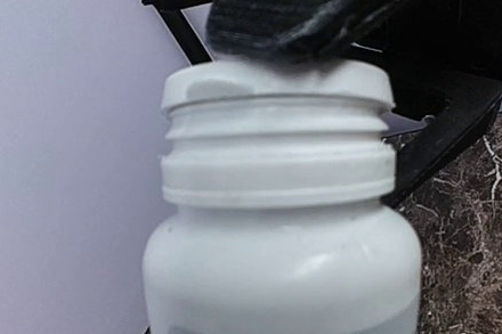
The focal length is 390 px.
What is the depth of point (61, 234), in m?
0.51
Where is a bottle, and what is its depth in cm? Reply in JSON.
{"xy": [282, 266], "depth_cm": 4.9}
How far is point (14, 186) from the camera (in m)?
0.46
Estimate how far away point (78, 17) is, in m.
0.56
